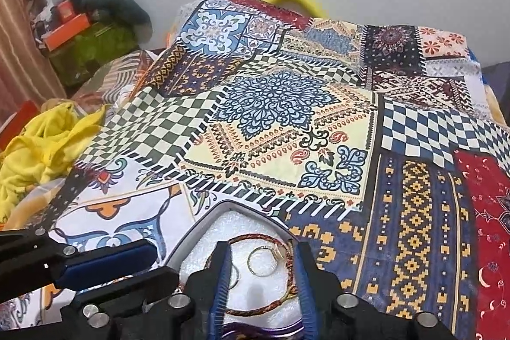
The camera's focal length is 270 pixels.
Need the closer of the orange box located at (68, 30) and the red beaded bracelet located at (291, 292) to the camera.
The nearer one is the red beaded bracelet.
